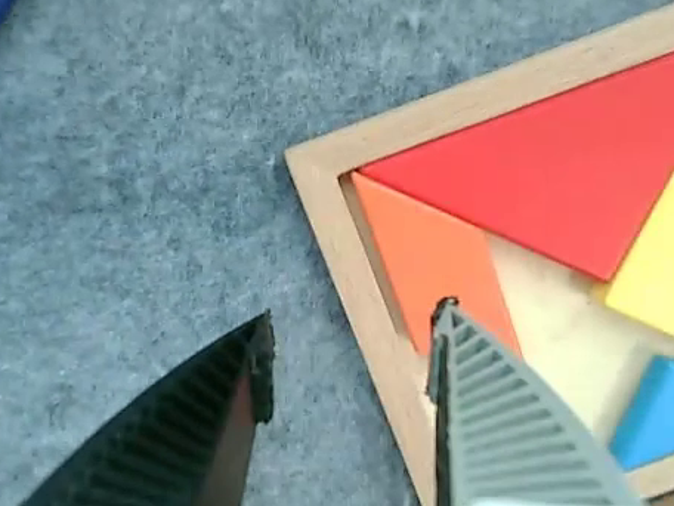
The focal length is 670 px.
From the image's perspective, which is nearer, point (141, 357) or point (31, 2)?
point (31, 2)

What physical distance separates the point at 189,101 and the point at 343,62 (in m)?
0.039

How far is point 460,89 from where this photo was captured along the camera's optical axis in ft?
0.519

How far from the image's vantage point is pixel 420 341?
171 mm

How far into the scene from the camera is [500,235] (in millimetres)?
166

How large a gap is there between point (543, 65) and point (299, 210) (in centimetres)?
6.8

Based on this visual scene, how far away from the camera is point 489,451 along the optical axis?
0.093m

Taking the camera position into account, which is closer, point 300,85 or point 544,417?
point 544,417

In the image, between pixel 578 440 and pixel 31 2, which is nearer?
pixel 578 440

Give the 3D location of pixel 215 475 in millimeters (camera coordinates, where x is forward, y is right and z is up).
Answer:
(96, -17, -32)

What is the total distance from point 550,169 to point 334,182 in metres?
0.052

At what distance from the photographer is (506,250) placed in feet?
0.570

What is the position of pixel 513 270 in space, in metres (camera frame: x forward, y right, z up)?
(0.175, 0.046, -0.004)

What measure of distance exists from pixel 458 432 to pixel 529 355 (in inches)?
3.54

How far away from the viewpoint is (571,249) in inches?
6.56

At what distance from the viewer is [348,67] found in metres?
0.163

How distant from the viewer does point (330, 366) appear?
17.9cm
